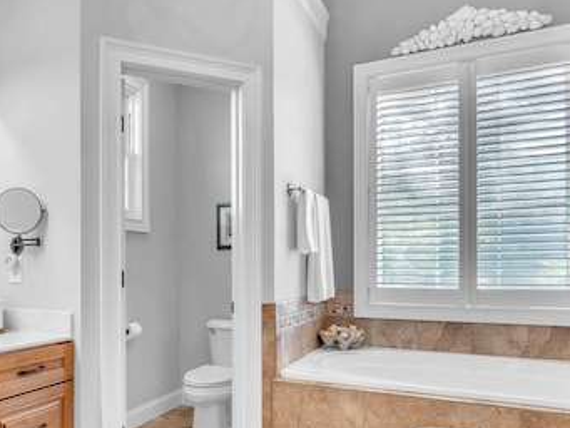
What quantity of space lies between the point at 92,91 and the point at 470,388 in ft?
7.26

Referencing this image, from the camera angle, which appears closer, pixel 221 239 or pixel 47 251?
pixel 47 251

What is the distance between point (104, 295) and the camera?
208cm

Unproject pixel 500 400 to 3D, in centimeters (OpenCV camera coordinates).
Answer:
(90, 80, 226)

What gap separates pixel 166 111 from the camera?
3.85m

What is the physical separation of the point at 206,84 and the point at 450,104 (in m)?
1.54

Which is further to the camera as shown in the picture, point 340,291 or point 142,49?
point 340,291

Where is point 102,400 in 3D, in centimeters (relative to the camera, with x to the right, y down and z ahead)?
(-78, 80, 204)

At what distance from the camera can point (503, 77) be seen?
320 centimetres

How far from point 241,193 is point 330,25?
5.36 ft

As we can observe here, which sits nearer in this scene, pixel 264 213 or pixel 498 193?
pixel 264 213

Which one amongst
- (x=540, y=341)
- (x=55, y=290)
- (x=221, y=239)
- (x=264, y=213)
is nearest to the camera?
(x=55, y=290)

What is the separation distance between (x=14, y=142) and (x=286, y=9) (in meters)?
1.60

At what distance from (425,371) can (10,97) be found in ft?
8.44

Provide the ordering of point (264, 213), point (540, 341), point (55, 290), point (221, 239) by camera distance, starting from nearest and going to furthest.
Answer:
point (55, 290) < point (264, 213) < point (540, 341) < point (221, 239)

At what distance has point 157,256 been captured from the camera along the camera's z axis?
11.9 feet

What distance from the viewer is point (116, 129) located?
85.8 inches

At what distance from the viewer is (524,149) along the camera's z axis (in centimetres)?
313

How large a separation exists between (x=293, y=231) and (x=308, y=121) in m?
0.74

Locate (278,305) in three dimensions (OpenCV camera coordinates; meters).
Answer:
(-0.04, 0.46, 2.57)

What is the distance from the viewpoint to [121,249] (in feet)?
7.08

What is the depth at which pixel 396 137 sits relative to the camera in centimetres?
337

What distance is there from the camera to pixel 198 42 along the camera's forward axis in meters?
2.44
